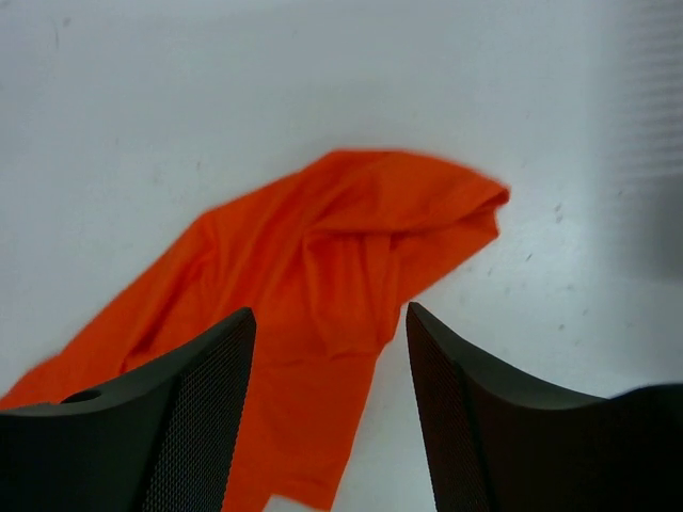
[request] What is the direct line distance between the surface at (641, 163) and the shirt @ (321, 257)?
A. 9.9 inches B. 5.5 inches
[reply] A. 9.9 inches
[request] What distance is the shirt @ (321, 257) from the camera at?
A. 6.5 inches B. 27.4 inches C. 13.3 inches
[reply] C. 13.3 inches
[request] Which is further into the scene, the surface at (647, 122) or the surface at (188, 116)?
A. the surface at (188, 116) B. the surface at (647, 122)
[reply] A. the surface at (188, 116)
[request] camera to the surface at (438, 425) distance pls
A. 2.7 inches B. 3.9 inches
[reply] B. 3.9 inches
[request] How far off is the surface at (565, 264) from whoever took this picture?
A. 12.3 inches B. 6.8 inches
[reply] A. 12.3 inches
